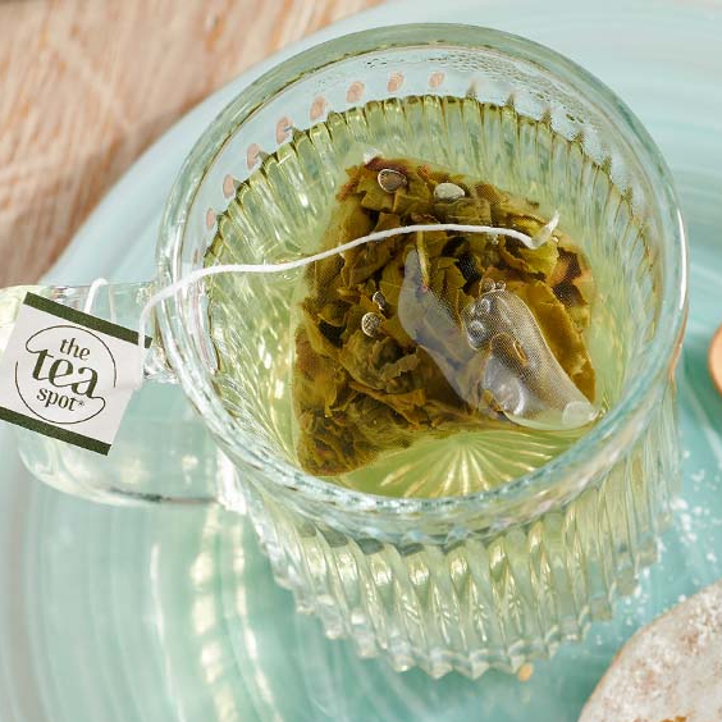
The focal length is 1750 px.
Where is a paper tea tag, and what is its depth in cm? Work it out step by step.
Location: (65, 374)
Edge pixels: (5, 348), (127, 401)
Size in the image = √((127 − 5)² + (401 − 348)²) = 133 px
True size ≈ 2.1 cm
Depth = focal length × true size / size in the image = 1750 × 2.1 / 133 = 27.6 cm
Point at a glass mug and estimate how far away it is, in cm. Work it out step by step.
Location: (387, 542)
Edge pixels: (382, 30), (433, 675)
Size in the image = √((433 − 382)² + (675 − 30)²) = 647 px
True size ≈ 10.7 cm
Depth = focal length × true size / size in the image = 1750 × 10.7 / 647 = 28.9 cm
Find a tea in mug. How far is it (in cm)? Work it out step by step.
Location: (412, 304)
Edge pixels: (278, 150), (547, 461)
Size in the image = √((547 − 278)² + (461 − 150)²) = 411 px
True size ≈ 6.9 cm
Depth = focal length × true size / size in the image = 1750 × 6.9 / 411 = 29.4 cm
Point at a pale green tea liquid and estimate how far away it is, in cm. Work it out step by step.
Location: (302, 223)
Edge pixels: (214, 342), (617, 200)
Size in the image = √((617 − 214)² + (342 − 200)²) = 427 px
True size ≈ 7.4 cm
Depth = focal length × true size / size in the image = 1750 × 7.4 / 427 = 30.3 cm
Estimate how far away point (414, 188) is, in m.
0.295
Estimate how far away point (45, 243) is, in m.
0.387
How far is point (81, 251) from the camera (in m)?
0.358
